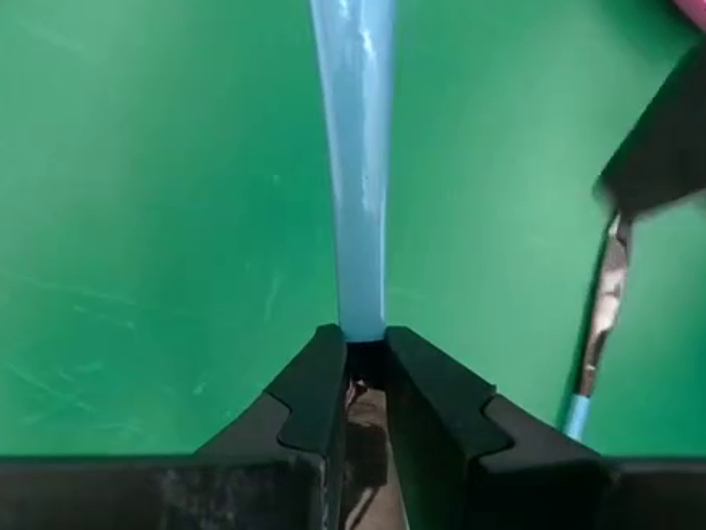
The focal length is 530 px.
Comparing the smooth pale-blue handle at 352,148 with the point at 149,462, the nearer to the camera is the point at 149,462.
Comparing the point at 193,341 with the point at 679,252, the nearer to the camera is the point at 193,341.
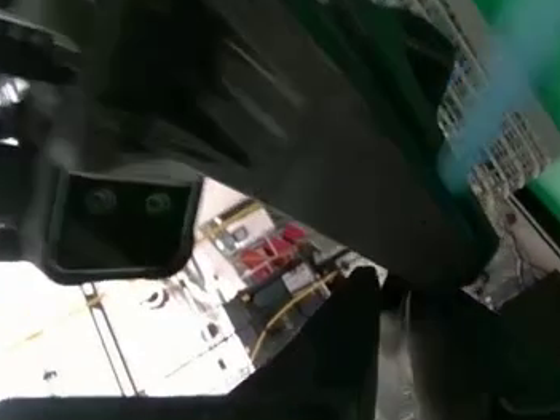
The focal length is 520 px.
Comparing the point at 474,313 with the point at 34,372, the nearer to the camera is the point at 474,313.
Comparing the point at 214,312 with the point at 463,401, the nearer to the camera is the point at 463,401.
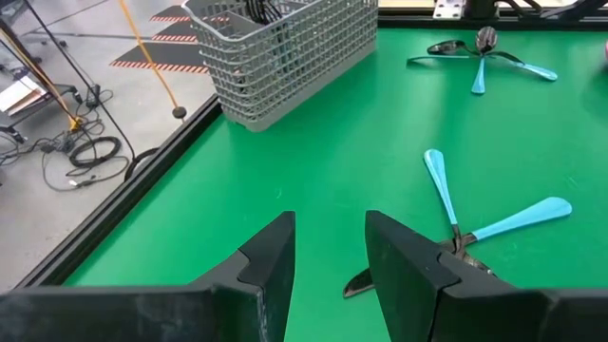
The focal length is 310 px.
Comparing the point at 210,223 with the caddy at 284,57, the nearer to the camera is the point at 210,223.
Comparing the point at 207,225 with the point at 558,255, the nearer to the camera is the point at 558,255.
